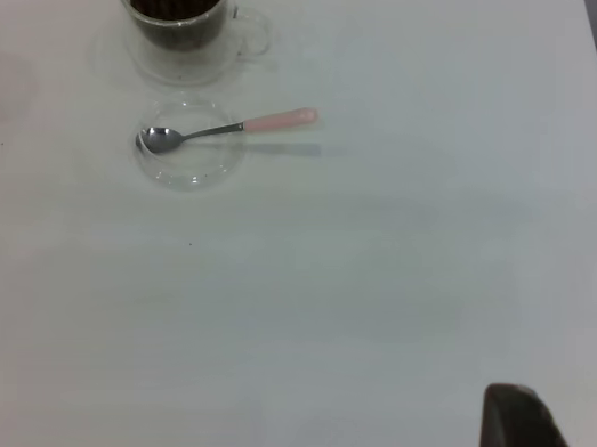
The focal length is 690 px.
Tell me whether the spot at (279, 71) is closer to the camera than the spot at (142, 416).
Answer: No
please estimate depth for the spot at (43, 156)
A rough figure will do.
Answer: 57 cm
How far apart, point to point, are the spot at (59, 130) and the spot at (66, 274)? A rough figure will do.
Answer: 13 cm
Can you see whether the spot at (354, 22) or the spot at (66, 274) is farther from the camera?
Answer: The spot at (354, 22)
